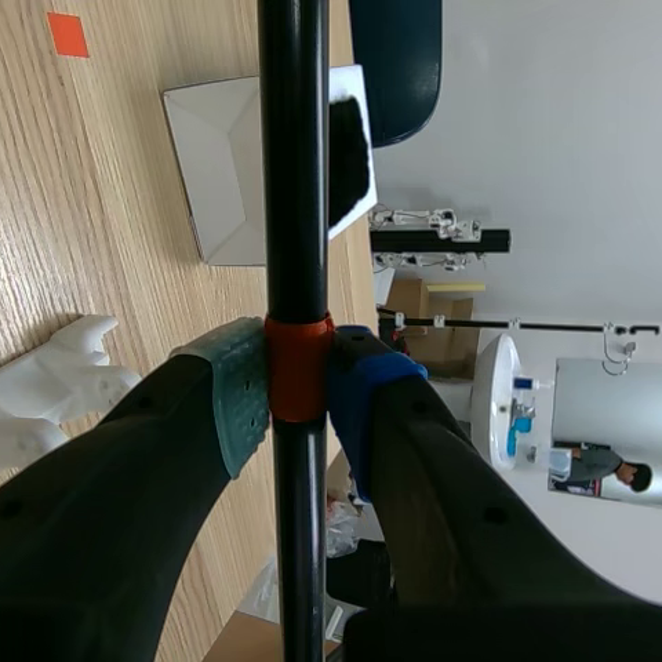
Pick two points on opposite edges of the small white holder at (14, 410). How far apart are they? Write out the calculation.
Actual size ≈ 3.7 cm
Opposite edges: (27, 353), (68, 420)
Apparent size = √((68 - 27)² + (420 - 353)²) = 79 px
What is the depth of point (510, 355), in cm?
217.6
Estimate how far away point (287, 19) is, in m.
0.083
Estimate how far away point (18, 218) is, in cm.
25.1
